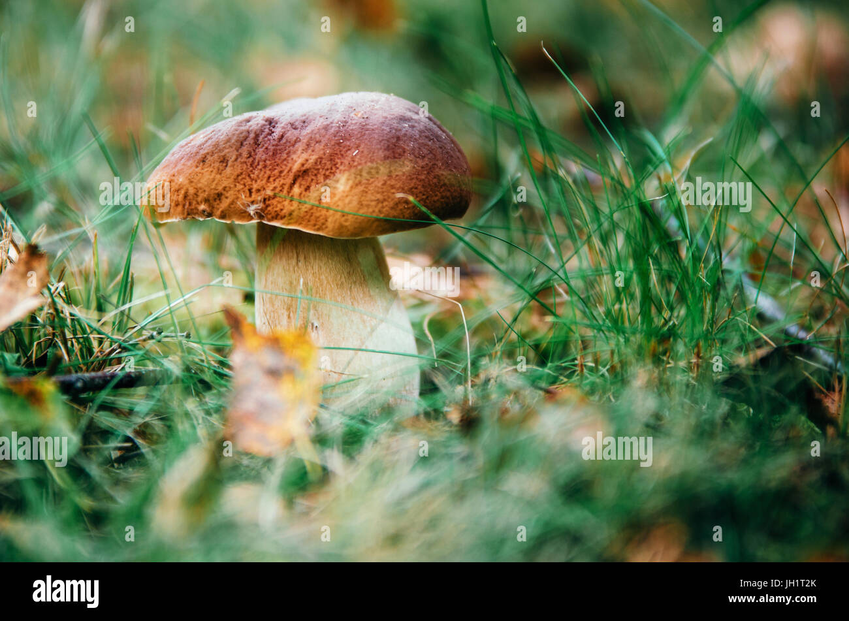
How wide must the gripper open to fit around the brown dry leaf near (272, 388)? -> Roughly 1.1 in.
For a 1 in opening, is the mushroom stem near (339, 314) narrow enough? (yes/no) -> No.
Grasp planning: width of the twig near (104, 379)? -> Roughly 0.2 in.
What's the end-to-end length of the mushroom cap near (321, 169)? -> Roughly 3.5 in.
Which is further into the scene, the mushroom cap near (321, 169) or the brown dry leaf near (272, 388)? -> The mushroom cap.
